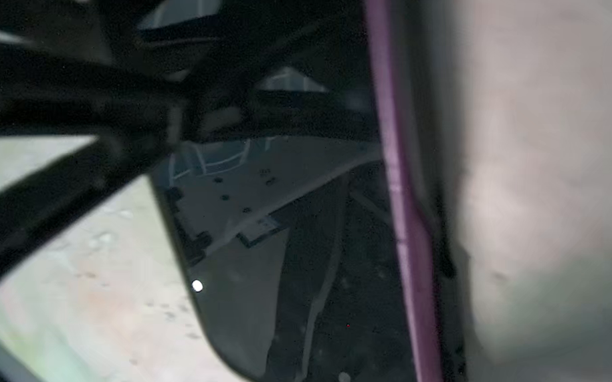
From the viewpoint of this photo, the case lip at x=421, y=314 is 77 mm away.
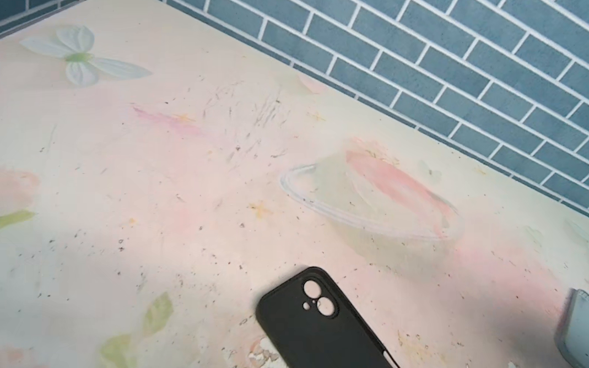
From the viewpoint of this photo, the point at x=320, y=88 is 610 mm away.
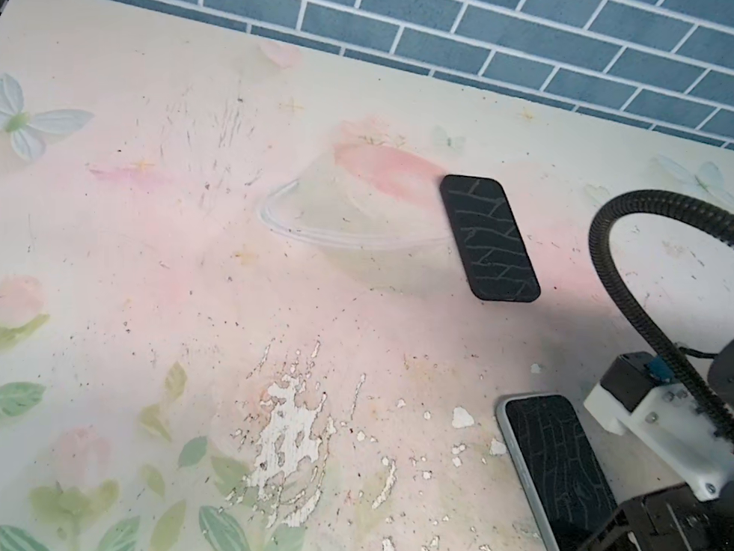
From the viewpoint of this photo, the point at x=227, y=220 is 466 mm away.
